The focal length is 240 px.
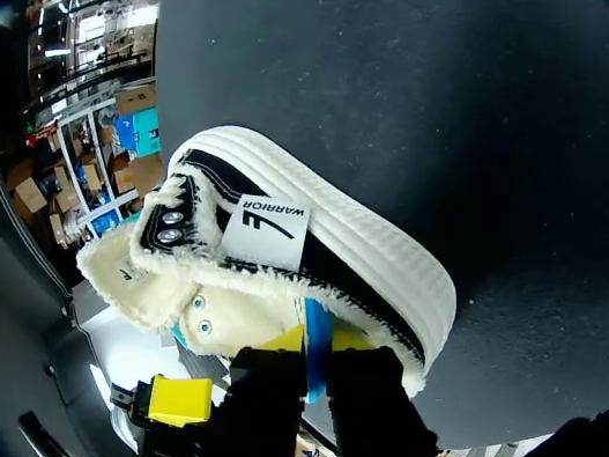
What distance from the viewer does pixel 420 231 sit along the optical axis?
0.104 meters

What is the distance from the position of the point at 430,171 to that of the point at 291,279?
0.231 ft

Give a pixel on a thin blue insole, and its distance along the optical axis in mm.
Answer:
(317, 358), 84 mm

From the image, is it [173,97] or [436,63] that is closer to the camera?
[436,63]

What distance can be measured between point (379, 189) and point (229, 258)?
7.5 cm

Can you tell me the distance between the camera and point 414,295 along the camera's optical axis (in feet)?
0.290

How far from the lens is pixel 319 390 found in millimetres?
81

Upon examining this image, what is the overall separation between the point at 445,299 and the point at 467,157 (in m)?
0.061

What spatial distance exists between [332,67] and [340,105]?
0.020 metres

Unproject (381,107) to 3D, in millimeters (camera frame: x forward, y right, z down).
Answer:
(91, 33, -52)

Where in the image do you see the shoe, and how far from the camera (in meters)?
(320, 248), 0.101 meters

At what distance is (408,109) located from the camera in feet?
0.272

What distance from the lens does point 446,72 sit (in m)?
0.064

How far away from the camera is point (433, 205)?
9.4 cm

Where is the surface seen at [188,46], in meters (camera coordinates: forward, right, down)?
(0.190, -0.130, -0.200)

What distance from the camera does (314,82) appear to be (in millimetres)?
110

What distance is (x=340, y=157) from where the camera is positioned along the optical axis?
0.397 ft

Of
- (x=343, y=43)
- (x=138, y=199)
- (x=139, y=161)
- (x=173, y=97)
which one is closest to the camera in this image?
(x=343, y=43)

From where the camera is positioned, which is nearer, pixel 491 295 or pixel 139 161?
pixel 491 295
